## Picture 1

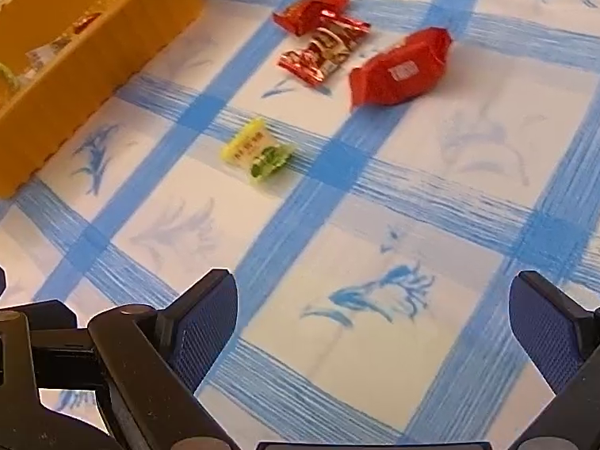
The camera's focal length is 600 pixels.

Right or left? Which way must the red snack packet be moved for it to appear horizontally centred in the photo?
left
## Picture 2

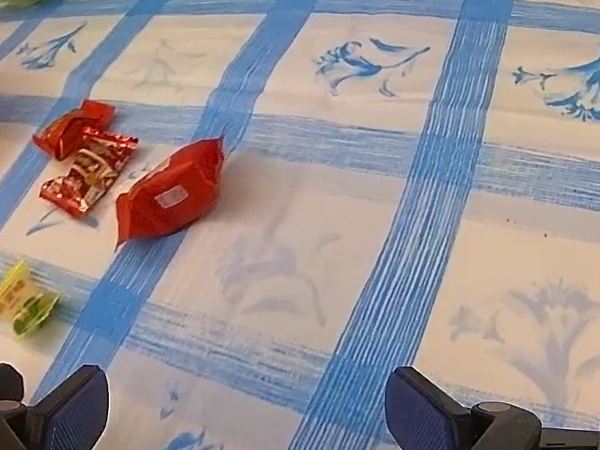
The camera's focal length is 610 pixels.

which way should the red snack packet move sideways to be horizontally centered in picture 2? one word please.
right
